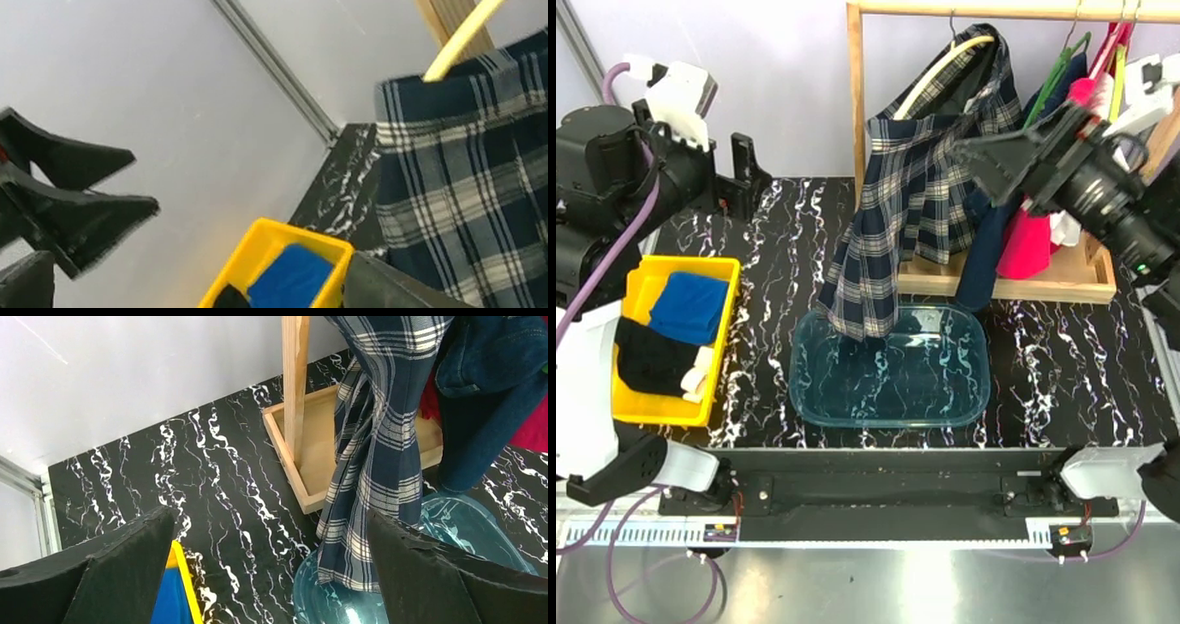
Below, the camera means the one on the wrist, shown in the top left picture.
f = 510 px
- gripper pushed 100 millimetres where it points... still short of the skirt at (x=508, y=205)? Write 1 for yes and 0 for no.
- 1
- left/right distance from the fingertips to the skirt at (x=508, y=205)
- About 232 millimetres right, I think.
